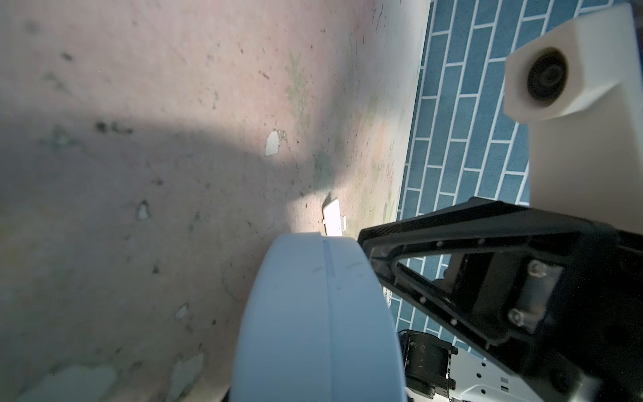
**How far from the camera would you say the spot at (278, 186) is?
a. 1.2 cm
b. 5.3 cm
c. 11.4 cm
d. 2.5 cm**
c

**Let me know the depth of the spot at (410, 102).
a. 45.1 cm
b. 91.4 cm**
a

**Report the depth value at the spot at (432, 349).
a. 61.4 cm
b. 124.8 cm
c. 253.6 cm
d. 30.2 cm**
d

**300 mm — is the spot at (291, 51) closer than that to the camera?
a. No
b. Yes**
b

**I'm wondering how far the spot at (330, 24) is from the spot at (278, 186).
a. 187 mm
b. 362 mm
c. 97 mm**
c

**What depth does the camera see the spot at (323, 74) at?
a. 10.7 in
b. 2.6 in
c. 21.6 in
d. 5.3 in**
d

